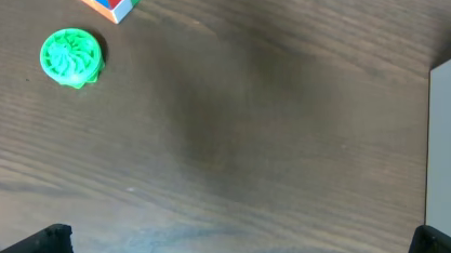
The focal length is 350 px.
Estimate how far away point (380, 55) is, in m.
0.378
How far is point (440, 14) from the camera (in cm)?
39.9
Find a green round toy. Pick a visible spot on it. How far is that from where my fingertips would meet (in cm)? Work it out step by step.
Where the fingertips would meet: pixel (232, 245), depth ≈ 9.5 cm
Green round toy: pixel (71, 60), depth ≈ 31.2 cm
Forward = object depth - fingertip depth = 31.2 - 9.5 = 21.7 cm
Right of the fingertips ≈ -14.5 cm
Down from the fingertips ≈ -8.8 cm
Total distance = sqrt(forward^2 + right^2 + down^2) = sqrt(21.7^2 + (-14.5)^2 + (-8.8)^2) = 27.5 cm
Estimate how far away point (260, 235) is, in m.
0.320
